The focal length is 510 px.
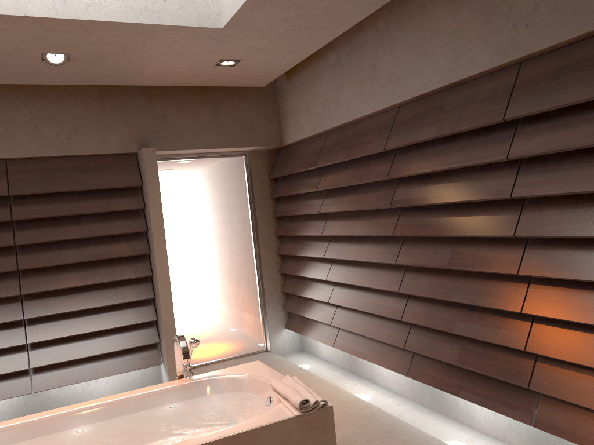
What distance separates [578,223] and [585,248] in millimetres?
123

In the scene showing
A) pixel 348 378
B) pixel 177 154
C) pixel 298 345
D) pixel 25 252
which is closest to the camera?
pixel 25 252

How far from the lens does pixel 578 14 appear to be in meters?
2.19

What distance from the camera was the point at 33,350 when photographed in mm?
3972

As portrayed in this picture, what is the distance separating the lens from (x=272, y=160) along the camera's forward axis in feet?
17.0

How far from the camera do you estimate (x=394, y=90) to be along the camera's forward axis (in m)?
3.35

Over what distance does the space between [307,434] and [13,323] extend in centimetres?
280

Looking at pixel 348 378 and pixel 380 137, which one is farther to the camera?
pixel 348 378

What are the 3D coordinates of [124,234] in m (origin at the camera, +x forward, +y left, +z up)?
(4.31, 1.45, -0.10)

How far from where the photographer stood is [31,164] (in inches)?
160

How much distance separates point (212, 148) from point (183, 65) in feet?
3.38

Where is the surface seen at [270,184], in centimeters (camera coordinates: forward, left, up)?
(515, 27, 38)

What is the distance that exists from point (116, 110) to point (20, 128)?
2.41 ft

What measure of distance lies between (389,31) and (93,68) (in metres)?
2.03

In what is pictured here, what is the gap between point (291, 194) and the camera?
4.96 meters

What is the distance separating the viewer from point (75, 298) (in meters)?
4.10

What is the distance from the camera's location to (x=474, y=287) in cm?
285

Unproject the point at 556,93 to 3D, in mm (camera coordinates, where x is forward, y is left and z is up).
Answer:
(2265, -1143, 568)

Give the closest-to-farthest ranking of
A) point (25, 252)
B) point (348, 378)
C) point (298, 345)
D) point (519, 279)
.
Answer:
point (519, 279)
point (25, 252)
point (348, 378)
point (298, 345)

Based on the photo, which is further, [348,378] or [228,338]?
[228,338]

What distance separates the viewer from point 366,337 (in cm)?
396

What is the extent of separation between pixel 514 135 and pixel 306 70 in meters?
2.26

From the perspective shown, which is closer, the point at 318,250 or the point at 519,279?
the point at 519,279
